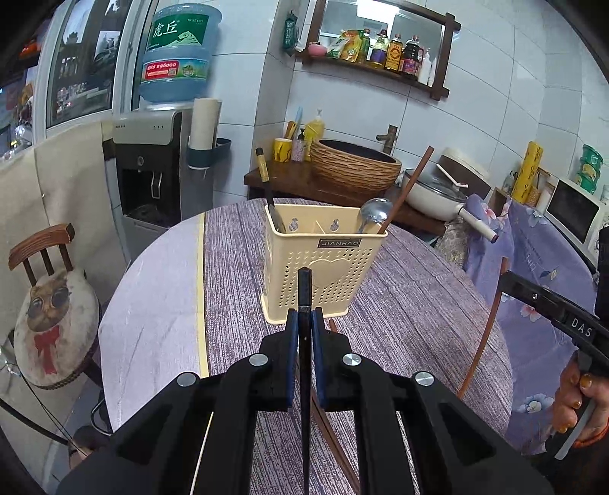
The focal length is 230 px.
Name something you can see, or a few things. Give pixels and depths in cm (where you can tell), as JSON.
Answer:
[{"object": "black chopstick", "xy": [304, 380]}, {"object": "centre-frame holder", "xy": [323, 259], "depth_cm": 26.5}]

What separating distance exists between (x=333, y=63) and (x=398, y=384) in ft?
4.014

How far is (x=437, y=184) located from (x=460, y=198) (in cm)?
10.8

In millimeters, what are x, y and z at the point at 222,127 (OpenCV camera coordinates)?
(-323, -496, 768)

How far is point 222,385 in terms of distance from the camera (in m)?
0.063

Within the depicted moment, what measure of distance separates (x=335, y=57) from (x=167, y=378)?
1.223 metres

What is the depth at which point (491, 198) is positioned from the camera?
104.4cm

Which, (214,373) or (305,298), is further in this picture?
(214,373)

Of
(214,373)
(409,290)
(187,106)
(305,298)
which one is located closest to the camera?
(305,298)

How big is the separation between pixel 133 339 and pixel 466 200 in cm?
104.5

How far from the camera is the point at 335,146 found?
988mm

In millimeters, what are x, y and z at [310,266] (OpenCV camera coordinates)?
(5, 12, 265)

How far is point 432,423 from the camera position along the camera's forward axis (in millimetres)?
46

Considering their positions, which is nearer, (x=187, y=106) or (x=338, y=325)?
(x=338, y=325)

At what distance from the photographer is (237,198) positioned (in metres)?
0.936

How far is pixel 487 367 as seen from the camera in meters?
0.291

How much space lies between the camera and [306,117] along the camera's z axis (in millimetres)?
1043

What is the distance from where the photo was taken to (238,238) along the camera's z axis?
1.519 ft
